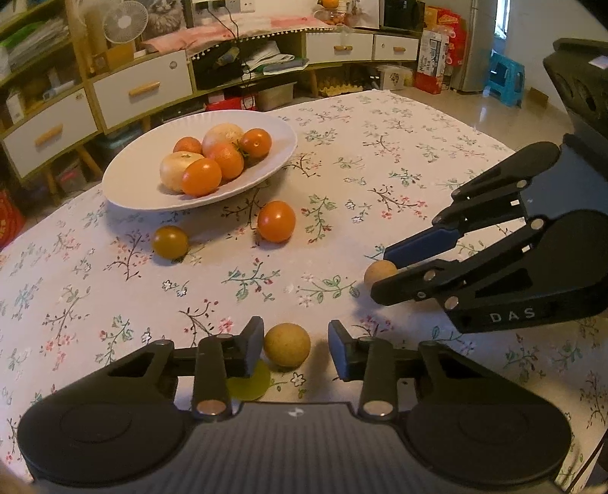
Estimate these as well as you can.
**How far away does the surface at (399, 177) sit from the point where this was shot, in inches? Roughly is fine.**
11in.

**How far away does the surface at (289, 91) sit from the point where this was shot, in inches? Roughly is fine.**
47in.

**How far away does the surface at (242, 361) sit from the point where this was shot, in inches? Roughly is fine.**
4in.

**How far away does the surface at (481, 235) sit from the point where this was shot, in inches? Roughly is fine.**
9in.

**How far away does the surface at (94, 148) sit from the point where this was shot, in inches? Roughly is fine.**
33in.

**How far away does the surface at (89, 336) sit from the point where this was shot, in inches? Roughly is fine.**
7in.

